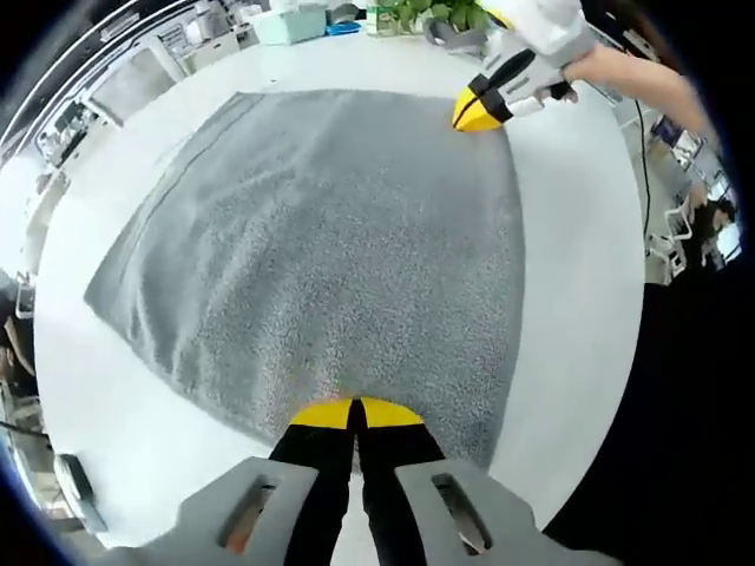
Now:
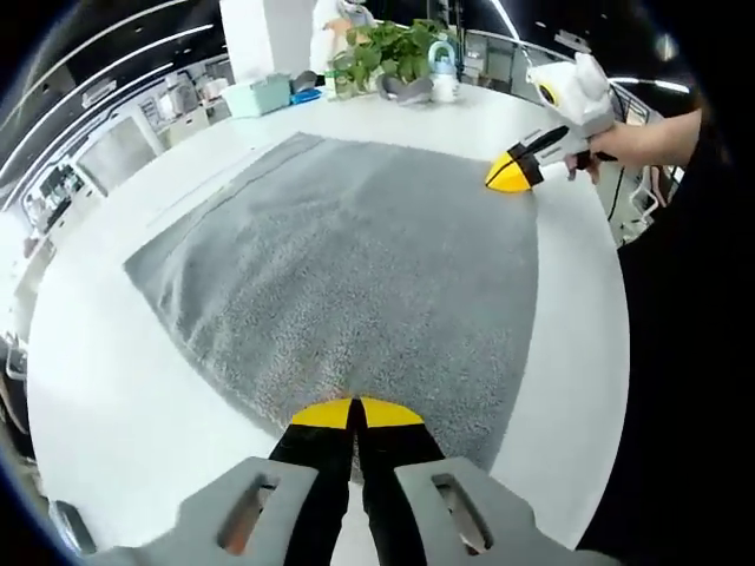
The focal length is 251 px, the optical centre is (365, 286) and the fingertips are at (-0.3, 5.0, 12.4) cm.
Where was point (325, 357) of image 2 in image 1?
[315, 363]
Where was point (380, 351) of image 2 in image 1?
[371, 346]
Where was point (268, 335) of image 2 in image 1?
[250, 349]
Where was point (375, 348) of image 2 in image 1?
[365, 343]
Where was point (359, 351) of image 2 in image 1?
[349, 351]
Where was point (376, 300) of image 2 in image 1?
[357, 286]
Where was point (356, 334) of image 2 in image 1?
[343, 331]
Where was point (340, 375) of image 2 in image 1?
[335, 380]
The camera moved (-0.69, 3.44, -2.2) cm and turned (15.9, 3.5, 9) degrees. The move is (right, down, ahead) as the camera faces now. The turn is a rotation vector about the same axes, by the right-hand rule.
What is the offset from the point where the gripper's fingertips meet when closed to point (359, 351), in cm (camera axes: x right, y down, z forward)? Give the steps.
In image 1: (349, 351)
Lens distortion: small
With the camera's turn undone = (349, 351) rotated by (-15.9, -3.5, -9) degrees = (348, 437)
Disparity in y = 437 - 351 = 86 px
Pixels from centre = 437 - 286 = 151 px
Depth = (focal length · move down - pixels from centre · move ahead) / disparity = (251 · 3.44 - 151 · (-2.2)) / 86 = (863.44 - (-332.2)) / 86 = 1195.64 / 86 = 13.9 cm
Right of the camera ≈ -0.4 cm
Down from the camera ≈ 3.8 cm
Offset = (right, down, depth) - fingertips = (-0.4, 3.8, 13.9) - (-0.3, 5.0, 12.4) = (-0.1, -1.2, 1.5) cm
Between the fingers? no
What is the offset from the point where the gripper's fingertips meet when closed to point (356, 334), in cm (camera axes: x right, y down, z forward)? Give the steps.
In image 1: (343, 331)
Lens distortion: small
With the camera's turn undone = (343, 331) rotated by (-15.9, -3.5, -9) degrees = (338, 414)
Disparity in y = 414 - 334 = 80 px
Pixels from centre = 414 - 286 = 128 px
Depth = (focal length · move down - pixels from centre · move ahead) / disparity = (251 · 3.44 - 128 · (-2.2)) / 80 = (863.44 - (-281.6)) / 80 = 1145.04 / 80 = 14.3 cm
Right of the camera = (x - centre x) · depth / focal length = (356 - 365) · 14.3 / 251 = -0.5 cm
Down from the camera = (y - centre y) · depth / focal length = (334 - 286) · 14.3 / 251 = 2.7 cm
Offset = (right, down, depth) - fingertips = (-0.5, 2.7, 14.3) - (-0.3, 5.0, 12.4) = (-0.2, -2.3, 1.9) cm
Between the fingers? no
